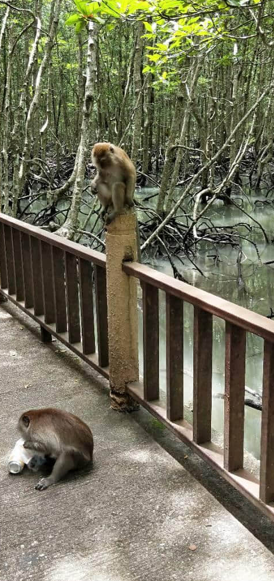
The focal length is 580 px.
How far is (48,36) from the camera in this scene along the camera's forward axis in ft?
30.3

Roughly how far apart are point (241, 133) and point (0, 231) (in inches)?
590

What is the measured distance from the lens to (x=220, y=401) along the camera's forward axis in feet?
19.1

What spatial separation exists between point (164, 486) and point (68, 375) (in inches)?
58.1

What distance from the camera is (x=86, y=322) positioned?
12.6 ft

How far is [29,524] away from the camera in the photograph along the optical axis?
8.31ft

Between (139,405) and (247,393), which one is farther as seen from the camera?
(247,393)

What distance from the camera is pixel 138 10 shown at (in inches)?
157

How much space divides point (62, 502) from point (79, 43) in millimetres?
11725

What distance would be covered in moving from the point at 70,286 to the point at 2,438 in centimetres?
115

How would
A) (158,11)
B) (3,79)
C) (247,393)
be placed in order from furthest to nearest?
(3,79) → (247,393) → (158,11)

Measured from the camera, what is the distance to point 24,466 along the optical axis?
2950 mm

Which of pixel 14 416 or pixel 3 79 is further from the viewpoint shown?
pixel 3 79

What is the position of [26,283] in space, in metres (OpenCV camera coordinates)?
(-0.91, -0.05, 4.73)

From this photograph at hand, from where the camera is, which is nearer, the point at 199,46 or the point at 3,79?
the point at 199,46

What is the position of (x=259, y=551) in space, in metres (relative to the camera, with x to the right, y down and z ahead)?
(0.49, 1.05, 2.34)

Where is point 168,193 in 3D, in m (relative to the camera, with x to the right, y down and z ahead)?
(0.61, -1.88, 11.23)

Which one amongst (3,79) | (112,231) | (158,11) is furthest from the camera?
(3,79)

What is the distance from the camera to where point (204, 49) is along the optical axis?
22.0 ft

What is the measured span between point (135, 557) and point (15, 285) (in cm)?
312

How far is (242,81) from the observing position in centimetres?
2055

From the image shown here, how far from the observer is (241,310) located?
2.34 m

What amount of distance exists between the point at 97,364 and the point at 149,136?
18.5 meters
